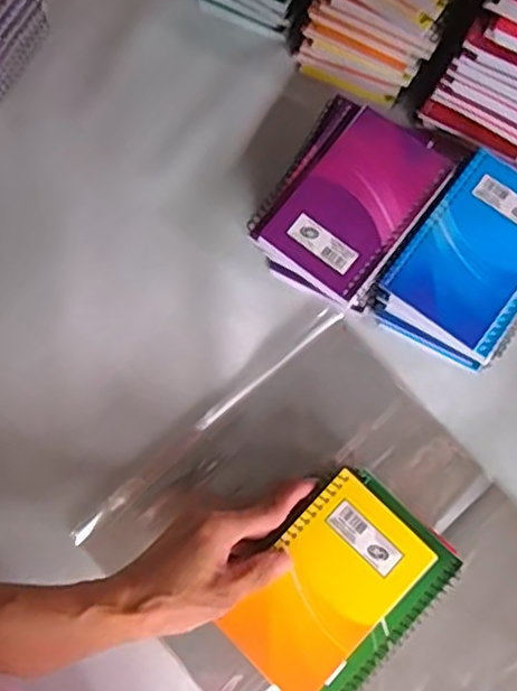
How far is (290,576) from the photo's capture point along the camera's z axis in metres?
0.46

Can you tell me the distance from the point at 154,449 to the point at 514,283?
287mm

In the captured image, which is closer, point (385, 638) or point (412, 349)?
point (385, 638)

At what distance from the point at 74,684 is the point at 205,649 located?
0.305 feet

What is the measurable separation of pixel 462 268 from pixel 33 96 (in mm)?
368

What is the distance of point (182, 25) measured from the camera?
1.925 ft

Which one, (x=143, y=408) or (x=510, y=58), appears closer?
(x=510, y=58)

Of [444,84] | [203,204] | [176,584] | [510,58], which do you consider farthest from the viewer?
[203,204]

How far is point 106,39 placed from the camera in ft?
1.88

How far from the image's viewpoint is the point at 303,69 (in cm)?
58.6

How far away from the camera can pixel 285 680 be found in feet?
1.46

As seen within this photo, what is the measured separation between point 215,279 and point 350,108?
165 mm

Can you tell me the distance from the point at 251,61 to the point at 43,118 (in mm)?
181

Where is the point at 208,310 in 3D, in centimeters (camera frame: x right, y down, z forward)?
(-4.0, -2.7, 54.1)

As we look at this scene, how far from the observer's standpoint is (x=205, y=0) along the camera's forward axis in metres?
0.59

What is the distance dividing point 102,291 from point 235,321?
10.9 cm

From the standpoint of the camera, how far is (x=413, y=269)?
1.692 feet

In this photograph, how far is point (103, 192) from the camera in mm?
552

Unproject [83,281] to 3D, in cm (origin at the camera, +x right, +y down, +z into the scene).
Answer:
(-14.1, -5.1, 54.7)

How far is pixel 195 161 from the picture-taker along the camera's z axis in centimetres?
56.5

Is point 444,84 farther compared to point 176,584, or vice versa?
point 444,84

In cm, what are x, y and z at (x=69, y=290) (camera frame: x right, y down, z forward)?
(-15.2, -4.4, 54.7)

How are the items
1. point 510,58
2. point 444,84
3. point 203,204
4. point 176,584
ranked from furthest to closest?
point 203,204 → point 444,84 → point 510,58 → point 176,584
